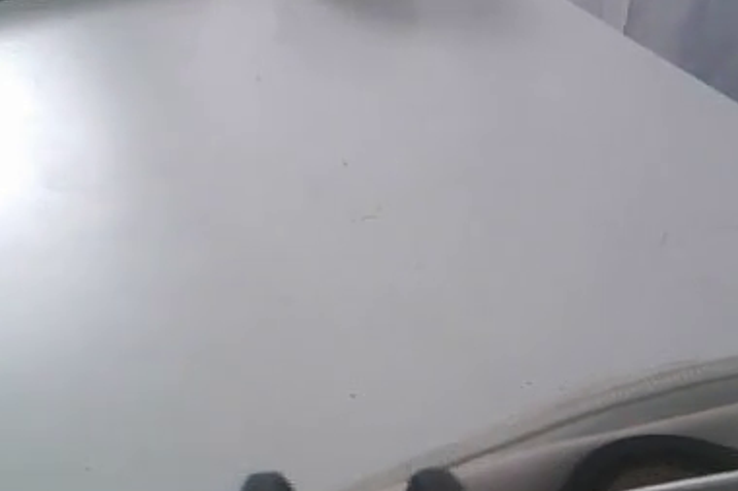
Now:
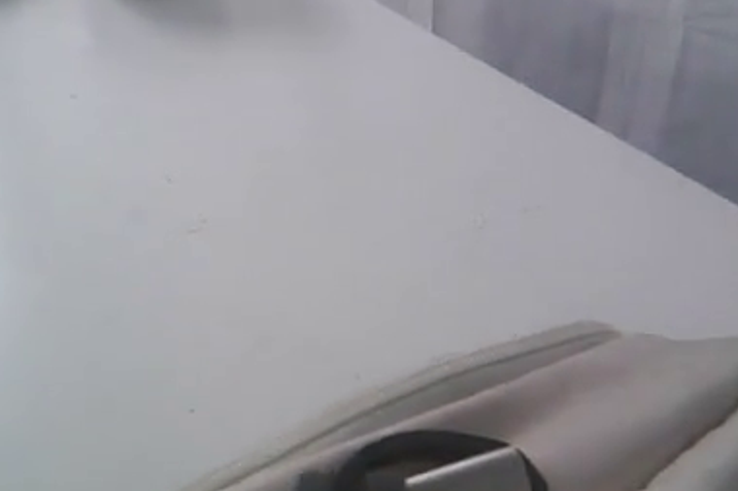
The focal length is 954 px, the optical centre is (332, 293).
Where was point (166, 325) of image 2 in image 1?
[332, 310]
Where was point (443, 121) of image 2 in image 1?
[634, 131]
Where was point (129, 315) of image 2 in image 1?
[297, 297]
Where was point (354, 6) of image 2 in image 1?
[547, 8]
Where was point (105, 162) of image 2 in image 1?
[285, 145]
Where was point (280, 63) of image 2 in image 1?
[466, 60]
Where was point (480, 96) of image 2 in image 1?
[676, 108]
